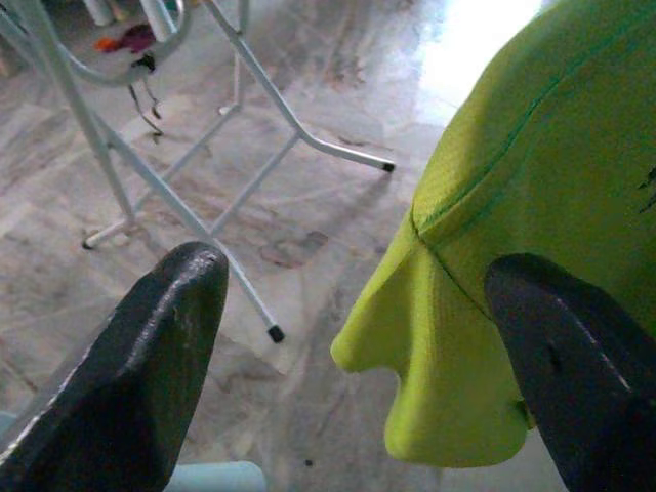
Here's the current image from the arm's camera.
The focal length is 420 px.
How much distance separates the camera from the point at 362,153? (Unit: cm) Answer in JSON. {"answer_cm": 110.5}
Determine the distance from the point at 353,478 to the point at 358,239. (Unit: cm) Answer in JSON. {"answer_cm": 48.1}
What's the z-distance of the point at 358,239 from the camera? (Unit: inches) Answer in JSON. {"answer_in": 37.4}
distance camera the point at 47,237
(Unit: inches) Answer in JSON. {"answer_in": 43.8}
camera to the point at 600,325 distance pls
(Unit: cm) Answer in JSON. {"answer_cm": 6.3}
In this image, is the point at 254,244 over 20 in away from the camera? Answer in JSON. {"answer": true}
